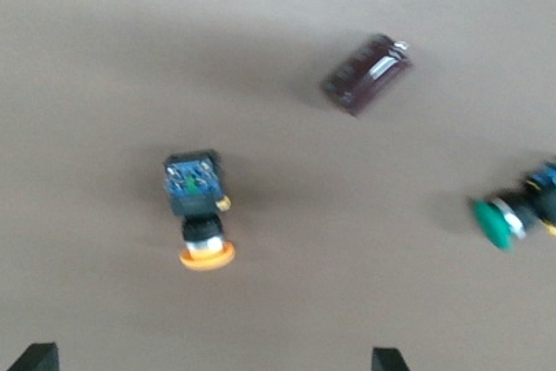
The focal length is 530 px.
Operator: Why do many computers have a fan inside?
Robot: The fan moves air through the computer to carry heat away from parts like the processor.
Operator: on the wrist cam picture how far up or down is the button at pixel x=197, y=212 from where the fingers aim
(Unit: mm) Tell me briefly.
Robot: Target offset 3 mm up.
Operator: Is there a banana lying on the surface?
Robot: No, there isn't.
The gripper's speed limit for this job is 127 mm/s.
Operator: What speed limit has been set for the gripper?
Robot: 127 mm/s
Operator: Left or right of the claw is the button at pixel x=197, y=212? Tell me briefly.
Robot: It's left for the button at pixel x=197, y=212.
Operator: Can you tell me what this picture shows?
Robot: It shows a few small electrical-looking parts spread out on a plain greyish-beige surface, with two dark gripper tips at the bottom edge.
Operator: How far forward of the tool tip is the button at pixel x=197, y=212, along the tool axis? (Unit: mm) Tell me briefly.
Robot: That'd be 206 mm.
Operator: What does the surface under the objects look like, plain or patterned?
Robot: It looks plain, a greyish-beige with soft shadows and no obvious pattern.
